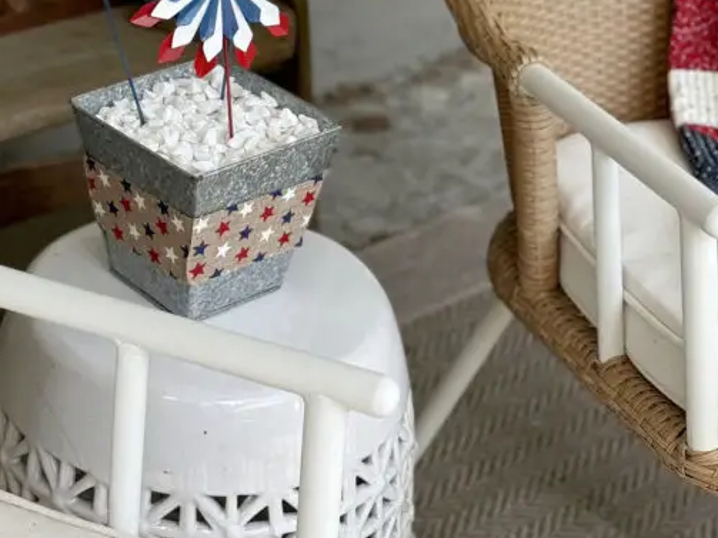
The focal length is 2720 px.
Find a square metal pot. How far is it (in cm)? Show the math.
Pixel: (200, 210)
Edges: (89, 190), (309, 221)
Span in the image = √((309 − 89)² + (221 − 190)²) = 222 px
Physical span ≈ 15.4 cm
Distance = focal length × physical span / span in the image = 2720 × 15.4 / 222 = 188.7 cm
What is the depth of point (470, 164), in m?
2.879
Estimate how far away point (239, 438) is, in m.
1.867
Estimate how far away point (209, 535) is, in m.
1.880
